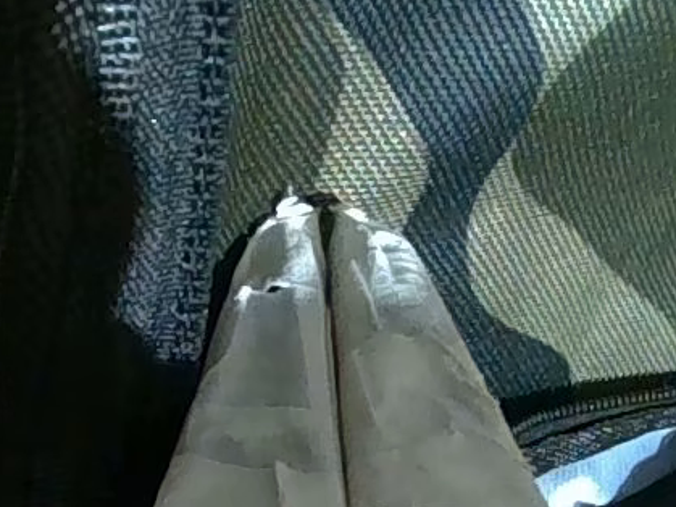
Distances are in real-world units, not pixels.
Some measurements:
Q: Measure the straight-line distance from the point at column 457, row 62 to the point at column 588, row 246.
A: 4.8 centimeters
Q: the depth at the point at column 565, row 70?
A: 15.0 centimeters
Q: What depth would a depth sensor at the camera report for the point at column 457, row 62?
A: 13.8 centimeters
